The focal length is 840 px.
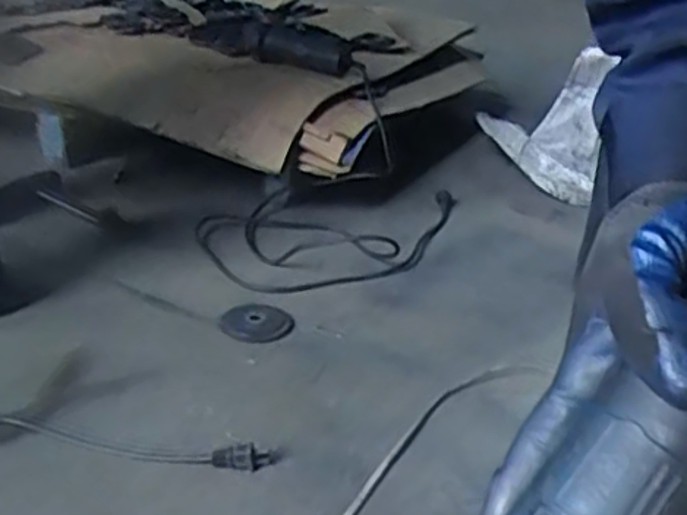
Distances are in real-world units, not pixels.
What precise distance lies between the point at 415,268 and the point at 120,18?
3.155 ft

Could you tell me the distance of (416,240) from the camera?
1411 millimetres

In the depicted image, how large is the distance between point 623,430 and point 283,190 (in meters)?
1.272

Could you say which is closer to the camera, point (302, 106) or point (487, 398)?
point (487, 398)

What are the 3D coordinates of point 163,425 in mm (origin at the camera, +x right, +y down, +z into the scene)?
(-201, 187, 934)

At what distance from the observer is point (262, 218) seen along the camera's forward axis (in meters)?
1.496

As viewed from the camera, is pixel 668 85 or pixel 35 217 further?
pixel 35 217

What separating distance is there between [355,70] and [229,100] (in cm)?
25.8

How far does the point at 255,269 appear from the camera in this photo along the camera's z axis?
1299 mm

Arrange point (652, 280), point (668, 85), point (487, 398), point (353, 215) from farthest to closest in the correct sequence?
point (353, 215) → point (487, 398) → point (668, 85) → point (652, 280)

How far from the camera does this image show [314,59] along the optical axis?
1590 mm

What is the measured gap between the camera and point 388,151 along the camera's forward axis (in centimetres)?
149.1

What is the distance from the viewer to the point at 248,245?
1392 millimetres

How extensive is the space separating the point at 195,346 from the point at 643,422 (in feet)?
2.718

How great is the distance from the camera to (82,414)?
0.964 meters

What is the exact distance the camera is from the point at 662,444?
30.9cm

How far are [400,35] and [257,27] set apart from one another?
1.207ft

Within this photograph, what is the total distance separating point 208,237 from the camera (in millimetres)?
1416

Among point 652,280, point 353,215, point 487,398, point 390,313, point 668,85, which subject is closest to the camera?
point 652,280

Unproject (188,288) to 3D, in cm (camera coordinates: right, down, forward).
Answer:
(-22.4, 4.5, 121.1)

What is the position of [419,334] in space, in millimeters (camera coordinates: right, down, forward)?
(105, 106, 1155)

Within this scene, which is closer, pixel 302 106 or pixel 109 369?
pixel 109 369

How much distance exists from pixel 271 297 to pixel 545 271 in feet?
1.680
